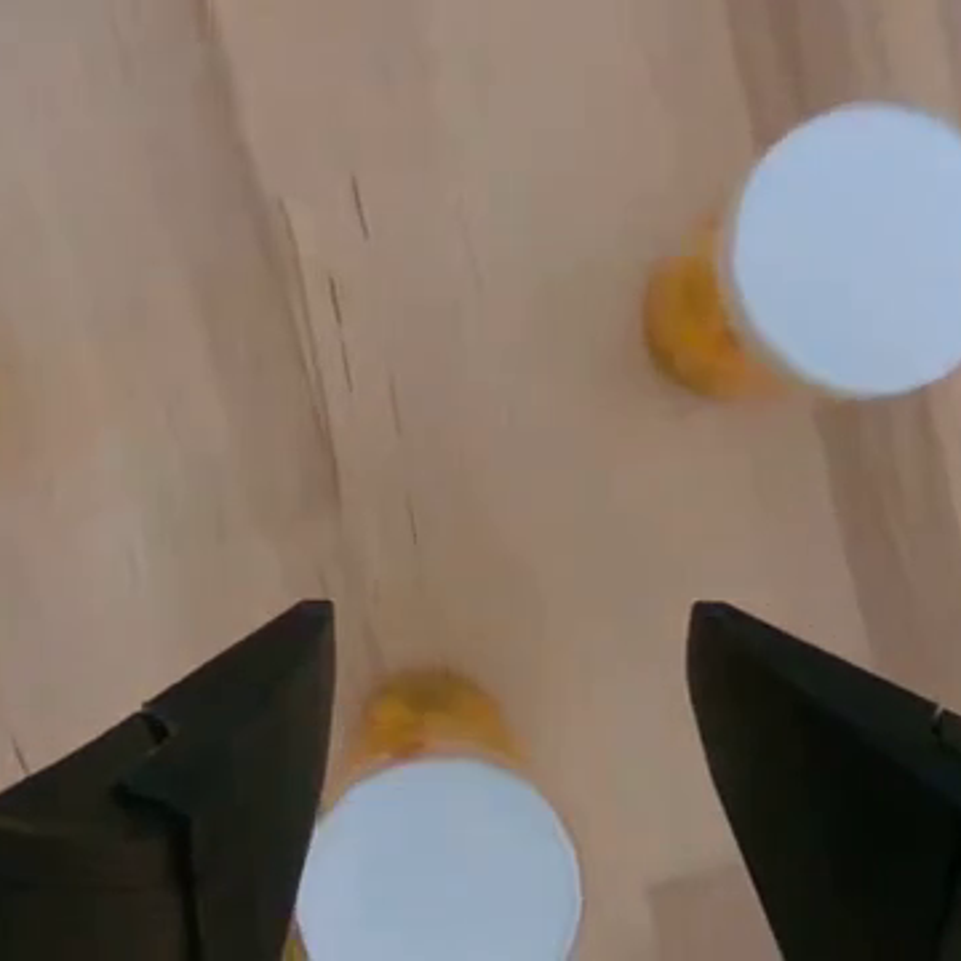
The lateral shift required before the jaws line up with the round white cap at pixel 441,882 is 1.0 centimeters to the left.
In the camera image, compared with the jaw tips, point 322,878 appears lower.
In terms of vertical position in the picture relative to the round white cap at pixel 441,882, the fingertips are further up.
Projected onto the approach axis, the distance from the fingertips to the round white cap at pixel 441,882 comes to 0.9 centimeters.
